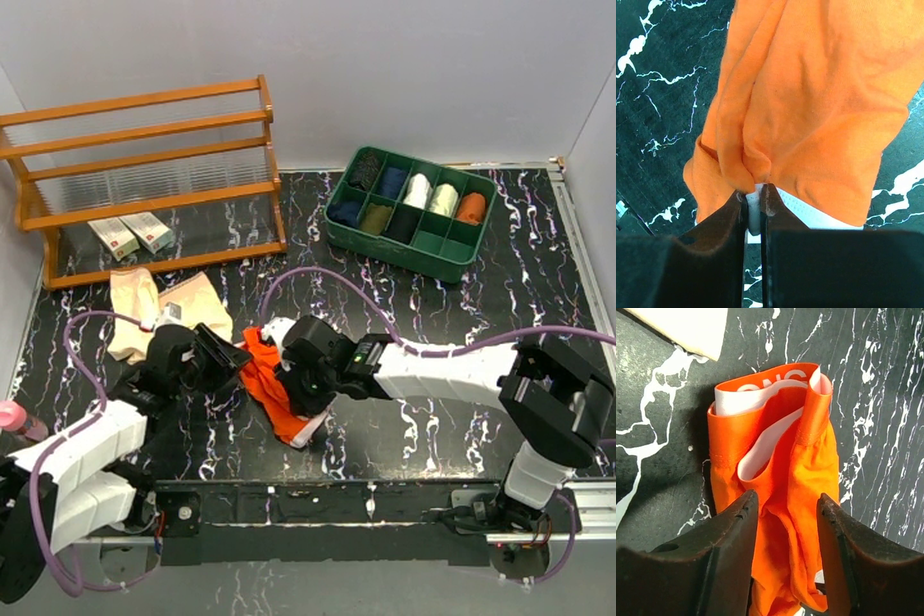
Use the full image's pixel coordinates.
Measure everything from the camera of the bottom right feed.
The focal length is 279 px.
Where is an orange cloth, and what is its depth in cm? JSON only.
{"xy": [780, 455], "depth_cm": 16.2}
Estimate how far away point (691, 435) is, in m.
0.152
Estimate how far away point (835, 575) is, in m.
0.088
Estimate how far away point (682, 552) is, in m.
0.069
